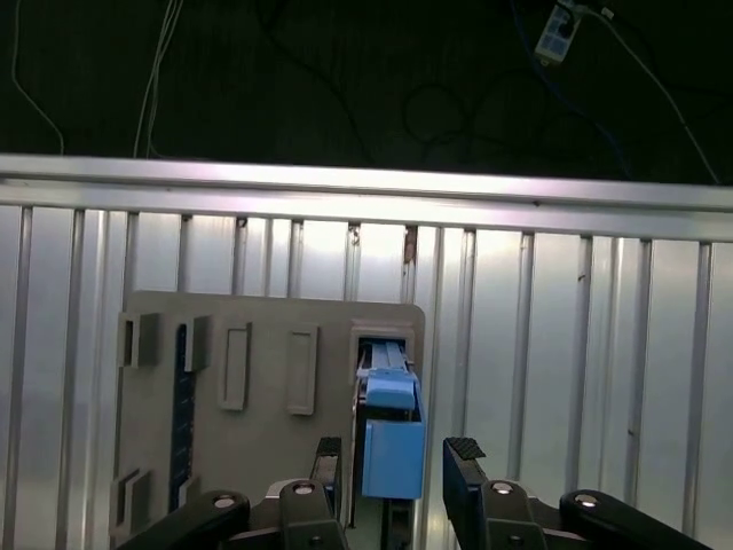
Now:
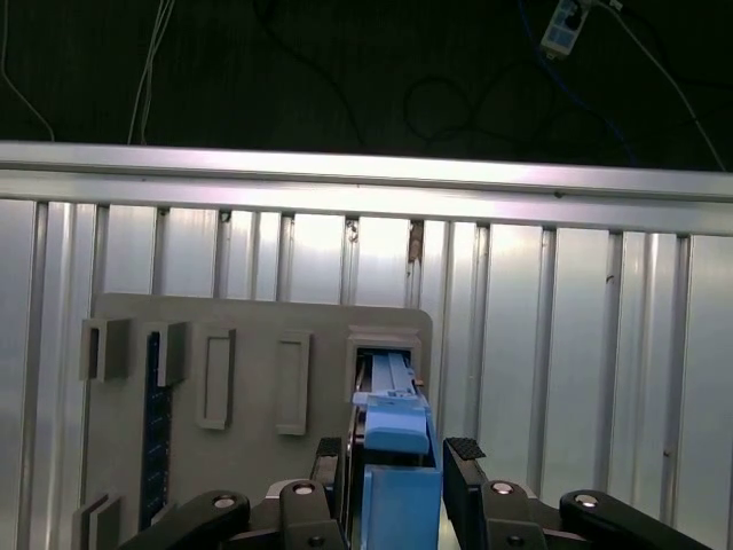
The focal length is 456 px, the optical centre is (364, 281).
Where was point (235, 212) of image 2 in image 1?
[250, 219]
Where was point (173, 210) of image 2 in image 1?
[195, 217]
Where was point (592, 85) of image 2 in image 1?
[585, 91]
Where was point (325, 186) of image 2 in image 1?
[331, 196]
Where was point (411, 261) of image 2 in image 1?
[407, 262]
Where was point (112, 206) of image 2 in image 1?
[142, 214]
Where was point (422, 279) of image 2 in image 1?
[416, 278]
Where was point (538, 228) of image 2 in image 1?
[519, 233]
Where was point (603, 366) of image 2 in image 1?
[575, 354]
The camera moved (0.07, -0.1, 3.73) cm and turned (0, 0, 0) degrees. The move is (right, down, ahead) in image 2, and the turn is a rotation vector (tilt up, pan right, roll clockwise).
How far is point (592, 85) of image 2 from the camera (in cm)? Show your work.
Same point in image 1: (585, 91)
Lens distortion: small
Without the rotation = (585, 91) rotated by (0, 0, 0) degrees = (585, 91)
Disparity in x = 585 - 592 = -7 px, too small to triangulate
Depth by eye ~ 107.8 cm
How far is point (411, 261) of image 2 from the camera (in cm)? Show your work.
Same point in image 1: (407, 262)
Lens distortion: small
Without the rotation = (407, 262) rotated by (0, 0, 0) degrees = (407, 262)
Disparity in x = 407 - 411 = -4 px, too small to triangulate
Depth by eye ~ 28.1 cm
